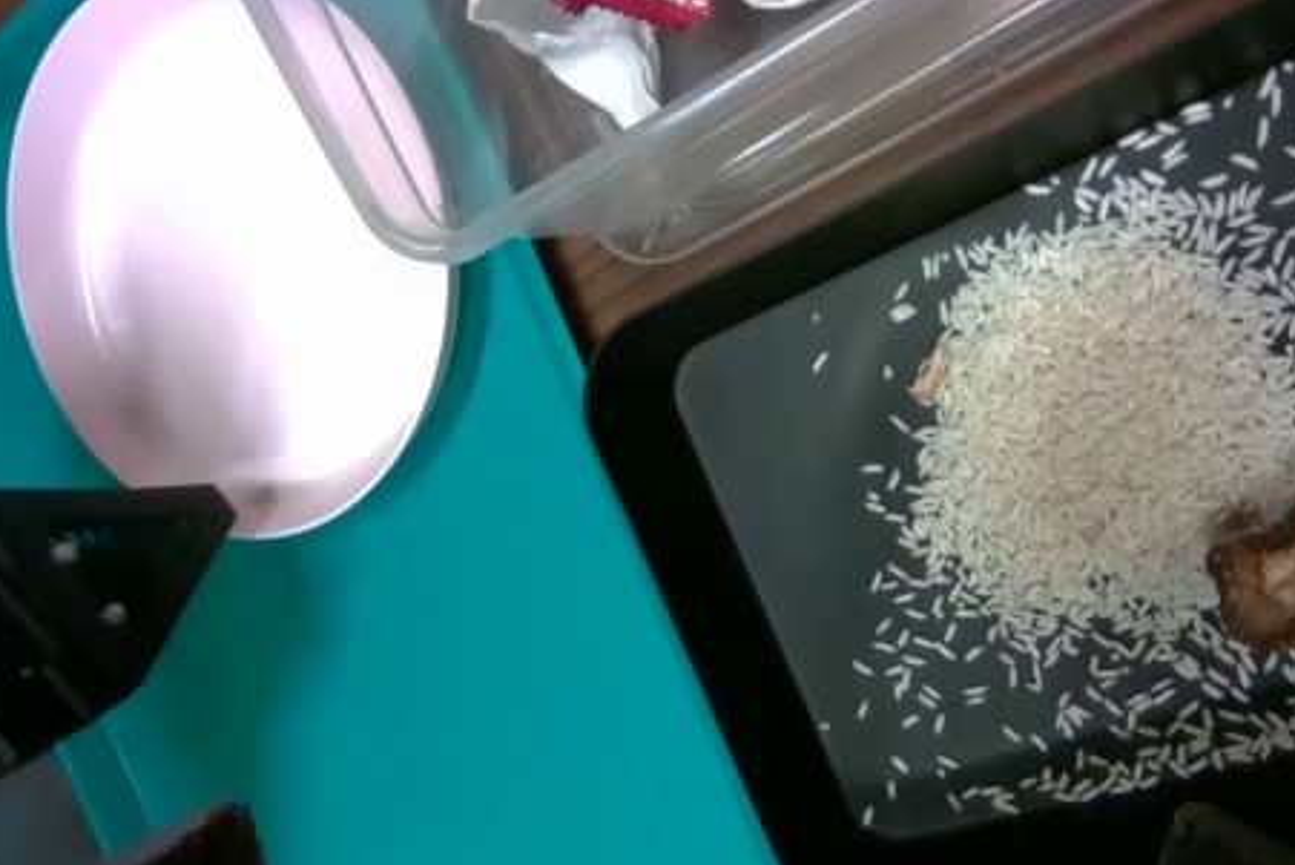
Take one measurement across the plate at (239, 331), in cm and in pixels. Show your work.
Actual size ≈ 18.3 cm
Opposite edges: (37, 67), (372, 487)
Apparent size = sqrt((372 - 37)^2 + (487 - 67)^2) = 537 px
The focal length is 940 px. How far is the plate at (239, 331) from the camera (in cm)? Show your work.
Distance from the camera = focal length * actual size / apparent size = 940 * 18.3 / 537 = 32.0 cm
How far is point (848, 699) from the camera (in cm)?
28.7
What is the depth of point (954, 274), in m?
0.251
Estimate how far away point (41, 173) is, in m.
0.328
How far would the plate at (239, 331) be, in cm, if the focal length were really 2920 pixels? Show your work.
Distance from the camera = focal length * actual size / apparent size = 2920 * 18.3 / 537 = 99.5 cm
